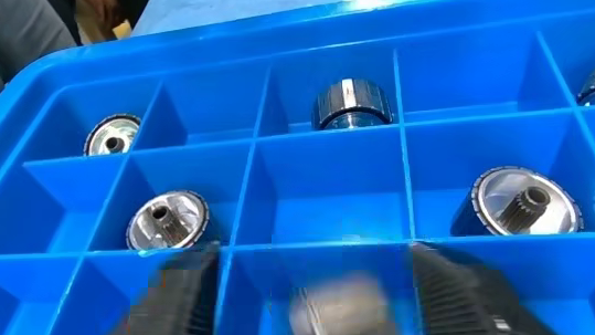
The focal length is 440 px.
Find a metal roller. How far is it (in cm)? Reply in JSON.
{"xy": [353, 103], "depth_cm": 15.5}
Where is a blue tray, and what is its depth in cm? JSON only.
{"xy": [30, 274], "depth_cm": 15.6}
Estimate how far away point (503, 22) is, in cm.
14.8
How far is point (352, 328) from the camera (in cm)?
10.9
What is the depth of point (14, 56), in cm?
71.1
